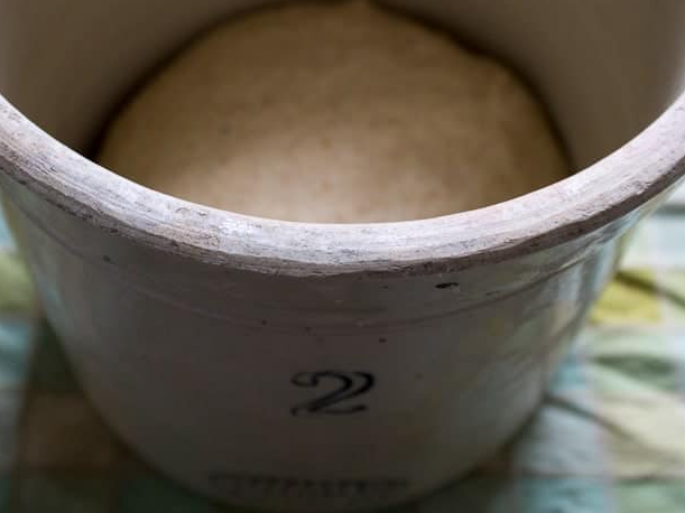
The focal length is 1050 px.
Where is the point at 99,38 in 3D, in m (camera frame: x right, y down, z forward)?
(-0.12, -0.10, 0.50)

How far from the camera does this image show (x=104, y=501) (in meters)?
0.51

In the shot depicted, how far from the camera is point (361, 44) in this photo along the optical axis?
0.55 metres

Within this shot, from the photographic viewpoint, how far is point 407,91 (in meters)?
0.53

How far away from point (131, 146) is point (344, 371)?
0.66ft

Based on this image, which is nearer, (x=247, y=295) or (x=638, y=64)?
(x=247, y=295)

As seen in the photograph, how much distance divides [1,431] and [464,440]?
0.77 feet

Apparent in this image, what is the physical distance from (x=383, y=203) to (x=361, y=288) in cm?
19

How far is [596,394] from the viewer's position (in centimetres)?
55

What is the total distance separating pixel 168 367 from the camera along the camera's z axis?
389 mm

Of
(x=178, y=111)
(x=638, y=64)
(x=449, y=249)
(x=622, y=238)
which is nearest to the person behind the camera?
(x=449, y=249)

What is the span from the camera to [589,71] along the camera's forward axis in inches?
19.3

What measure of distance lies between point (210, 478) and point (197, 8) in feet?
0.78

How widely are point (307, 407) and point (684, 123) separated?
171mm

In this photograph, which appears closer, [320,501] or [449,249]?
[449,249]

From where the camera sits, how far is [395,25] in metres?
0.56

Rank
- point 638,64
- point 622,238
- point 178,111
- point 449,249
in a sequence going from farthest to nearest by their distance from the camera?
1. point 178,111
2. point 638,64
3. point 622,238
4. point 449,249

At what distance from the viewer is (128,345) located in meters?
0.39

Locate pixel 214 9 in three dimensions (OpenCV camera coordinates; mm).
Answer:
(-67, -129, 550)

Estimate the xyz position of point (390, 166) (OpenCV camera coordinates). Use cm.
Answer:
(2, -4, 50)

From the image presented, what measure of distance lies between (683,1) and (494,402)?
0.18m

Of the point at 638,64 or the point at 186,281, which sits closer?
the point at 186,281

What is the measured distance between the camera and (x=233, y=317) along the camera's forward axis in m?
0.33
